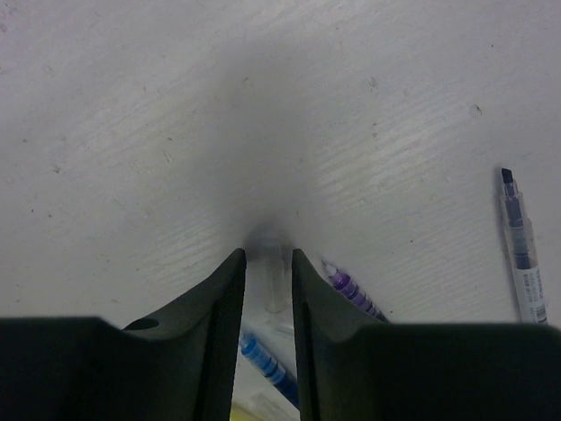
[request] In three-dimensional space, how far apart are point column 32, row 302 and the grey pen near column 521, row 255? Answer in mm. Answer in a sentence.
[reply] The distance is about 220 mm.
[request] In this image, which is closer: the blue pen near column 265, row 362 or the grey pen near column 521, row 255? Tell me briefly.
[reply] Looks like the grey pen.
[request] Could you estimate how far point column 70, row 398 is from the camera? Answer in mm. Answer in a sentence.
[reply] Its depth is about 33 mm.
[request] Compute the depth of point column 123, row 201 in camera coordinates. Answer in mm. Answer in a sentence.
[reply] It's roughly 144 mm from the lens.
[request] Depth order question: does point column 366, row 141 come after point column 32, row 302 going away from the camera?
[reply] no
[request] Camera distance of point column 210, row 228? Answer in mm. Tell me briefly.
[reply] 148 mm.
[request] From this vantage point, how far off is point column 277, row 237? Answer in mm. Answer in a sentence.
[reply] I'd say 150 mm.
